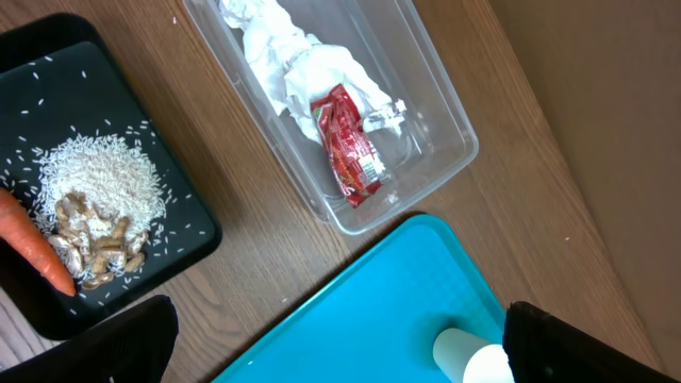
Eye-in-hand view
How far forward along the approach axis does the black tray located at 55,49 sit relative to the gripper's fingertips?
Counting only the direction the gripper points, the black tray located at 55,49 is ahead of the jaw tips by 30.6 cm.
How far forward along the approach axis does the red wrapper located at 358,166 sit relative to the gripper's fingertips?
Counting only the direction the gripper points, the red wrapper located at 358,166 is ahead of the jaw tips by 31.3 cm.
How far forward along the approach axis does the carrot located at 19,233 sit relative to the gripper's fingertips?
Counting only the direction the gripper points, the carrot located at 19,233 is ahead of the jaw tips by 20.3 cm.
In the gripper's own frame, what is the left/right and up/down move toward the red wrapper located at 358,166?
Aligning the claw with the red wrapper located at 358,166 in the end effector's frame takes 1.9 cm to the right and 8.1 cm down.
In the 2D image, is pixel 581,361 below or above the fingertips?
In the 2D image, pixel 581,361 is below the fingertips.
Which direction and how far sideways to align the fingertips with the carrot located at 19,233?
Centering the tool tip on the carrot located at 19,233 calls for a sideways translation of 30.5 cm to the left.
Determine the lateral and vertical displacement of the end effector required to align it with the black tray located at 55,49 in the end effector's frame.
Getting the TCP in line with the black tray located at 55,49 takes 29.1 cm to the left and 5.0 cm up.
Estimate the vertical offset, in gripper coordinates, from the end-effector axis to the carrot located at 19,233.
The gripper's vertical error to the carrot located at 19,233, expressed in its own frame, is 10.6 cm down.
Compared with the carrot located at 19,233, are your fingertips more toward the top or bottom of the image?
The fingertips are nearer the bottom of the image than the carrot located at 19,233.
